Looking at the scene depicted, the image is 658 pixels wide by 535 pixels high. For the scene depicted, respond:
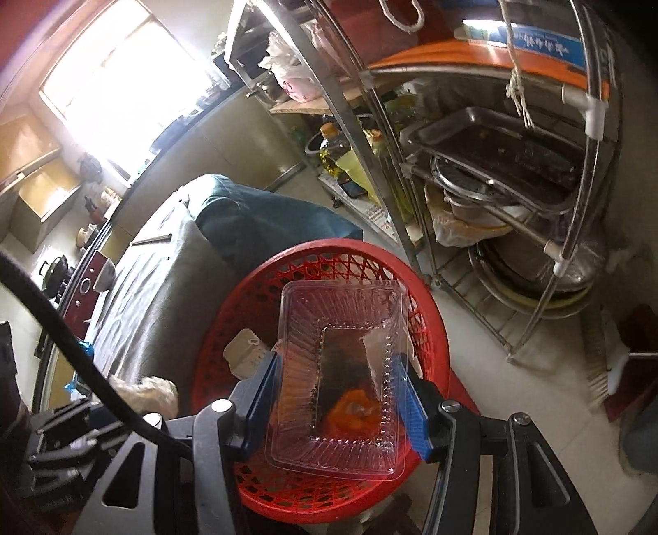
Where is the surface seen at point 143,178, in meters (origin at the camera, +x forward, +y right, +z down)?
(1.158, -1.209, -0.710)

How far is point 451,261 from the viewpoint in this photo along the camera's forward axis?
0.694 meters

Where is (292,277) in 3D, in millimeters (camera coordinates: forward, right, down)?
(266, -43, -12)

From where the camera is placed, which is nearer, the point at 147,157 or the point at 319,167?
the point at 319,167

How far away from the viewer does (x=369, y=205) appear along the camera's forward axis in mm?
769

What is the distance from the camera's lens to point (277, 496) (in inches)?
5.64

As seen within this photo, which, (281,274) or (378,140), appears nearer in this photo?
(281,274)

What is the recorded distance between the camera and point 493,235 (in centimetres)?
39.5

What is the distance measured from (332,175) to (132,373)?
77.1cm

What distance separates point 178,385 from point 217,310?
93 mm

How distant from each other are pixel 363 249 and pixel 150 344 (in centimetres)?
22.5

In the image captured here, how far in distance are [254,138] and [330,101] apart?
124.7 cm

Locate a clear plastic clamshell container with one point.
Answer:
(335, 370)

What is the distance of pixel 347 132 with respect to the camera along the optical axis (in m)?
0.369

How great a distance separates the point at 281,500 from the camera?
13.7cm

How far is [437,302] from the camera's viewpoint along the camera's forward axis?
68.6 cm

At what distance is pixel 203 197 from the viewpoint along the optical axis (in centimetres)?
34.9

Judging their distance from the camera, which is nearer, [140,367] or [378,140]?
[140,367]
